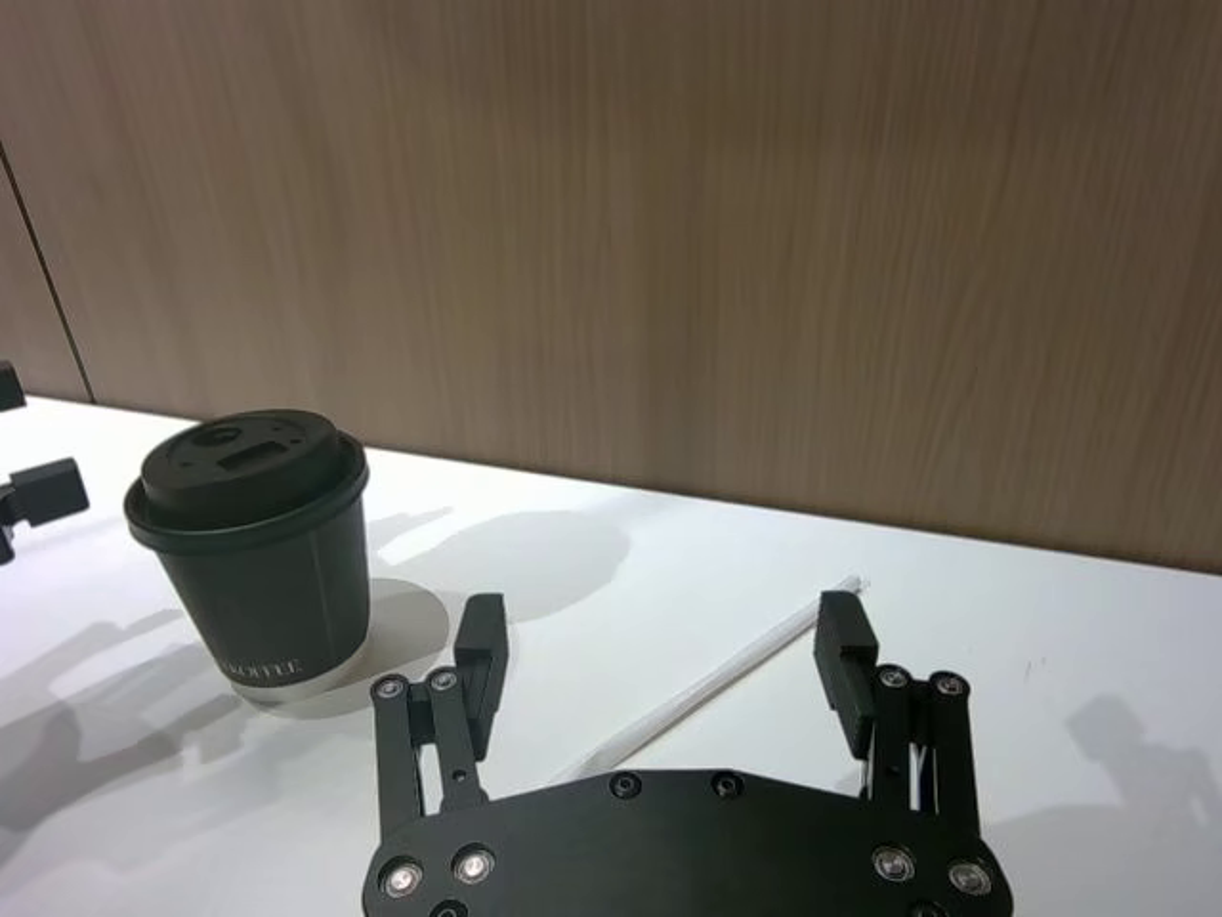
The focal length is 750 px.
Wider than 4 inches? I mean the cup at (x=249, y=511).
no
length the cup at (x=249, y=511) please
4.7 inches
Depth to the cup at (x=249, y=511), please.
10.4 inches
